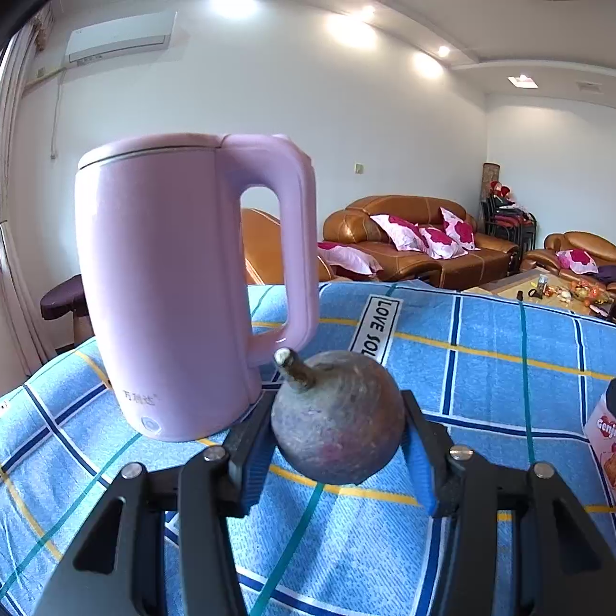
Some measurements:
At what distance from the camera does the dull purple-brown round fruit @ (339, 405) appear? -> 8.4 centimetres.
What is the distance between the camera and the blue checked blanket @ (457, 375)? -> 24.3 centimetres.
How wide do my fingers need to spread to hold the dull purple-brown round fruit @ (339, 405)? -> 4.5 centimetres.
